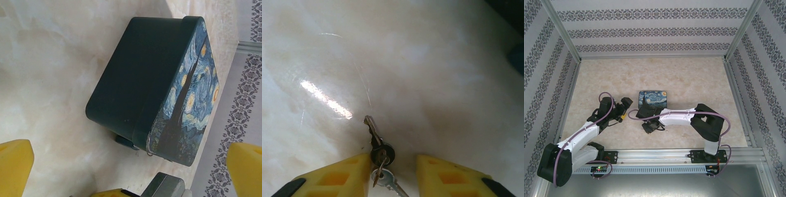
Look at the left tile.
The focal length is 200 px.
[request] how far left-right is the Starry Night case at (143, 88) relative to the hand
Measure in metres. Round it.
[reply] 0.01 meters right
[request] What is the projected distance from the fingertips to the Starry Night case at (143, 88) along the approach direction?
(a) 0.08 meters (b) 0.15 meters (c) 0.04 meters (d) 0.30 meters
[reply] a
